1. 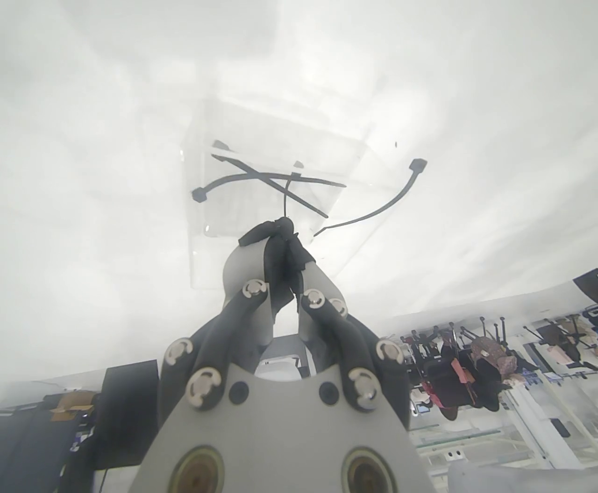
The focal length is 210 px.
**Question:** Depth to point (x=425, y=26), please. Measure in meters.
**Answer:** Approx. 0.085 m

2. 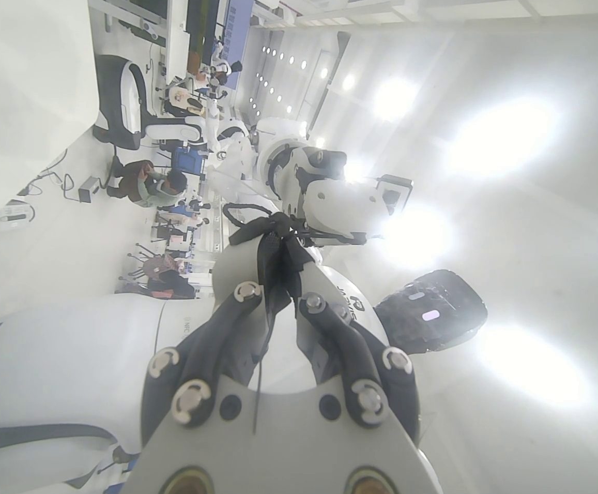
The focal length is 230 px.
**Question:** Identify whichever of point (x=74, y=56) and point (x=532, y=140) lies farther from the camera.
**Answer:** Point (x=532, y=140)

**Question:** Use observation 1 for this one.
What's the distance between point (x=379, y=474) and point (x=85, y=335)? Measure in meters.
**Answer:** Approx. 0.345 m

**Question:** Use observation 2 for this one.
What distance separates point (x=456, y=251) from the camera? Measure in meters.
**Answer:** Approx. 4.944 m

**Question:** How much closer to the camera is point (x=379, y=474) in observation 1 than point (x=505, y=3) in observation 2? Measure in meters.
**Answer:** 3.689 m

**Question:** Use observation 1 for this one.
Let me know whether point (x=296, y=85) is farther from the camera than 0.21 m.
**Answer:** Nope

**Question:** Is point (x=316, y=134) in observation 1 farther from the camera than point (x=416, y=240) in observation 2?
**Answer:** Nope

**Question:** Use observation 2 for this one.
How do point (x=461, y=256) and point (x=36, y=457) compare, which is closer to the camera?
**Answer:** Point (x=36, y=457)

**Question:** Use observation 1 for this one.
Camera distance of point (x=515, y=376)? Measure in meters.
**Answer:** Approx. 2.695 m

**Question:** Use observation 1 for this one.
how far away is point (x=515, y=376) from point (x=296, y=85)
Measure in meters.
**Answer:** Approx. 4.309 m

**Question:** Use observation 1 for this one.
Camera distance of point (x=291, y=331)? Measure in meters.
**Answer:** Approx. 0.361 m

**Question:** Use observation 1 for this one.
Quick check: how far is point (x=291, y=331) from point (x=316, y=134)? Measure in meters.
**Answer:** Approx. 0.325 m

